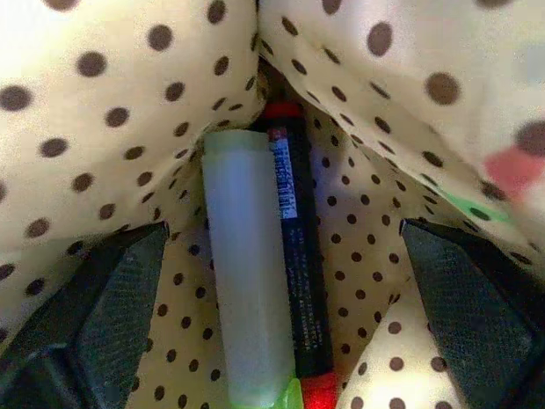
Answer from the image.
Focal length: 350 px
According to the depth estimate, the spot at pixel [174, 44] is 6.1 cm from the camera.
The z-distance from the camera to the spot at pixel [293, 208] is 12.0 cm.
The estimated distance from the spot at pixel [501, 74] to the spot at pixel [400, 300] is 8.0 cm.
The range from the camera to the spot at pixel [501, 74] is 4.7 cm.
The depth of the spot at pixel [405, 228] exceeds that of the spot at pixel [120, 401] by 2.9 cm.
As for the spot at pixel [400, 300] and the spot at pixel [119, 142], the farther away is the spot at pixel [400, 300].
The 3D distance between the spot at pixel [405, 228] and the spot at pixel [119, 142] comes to 7.7 cm.
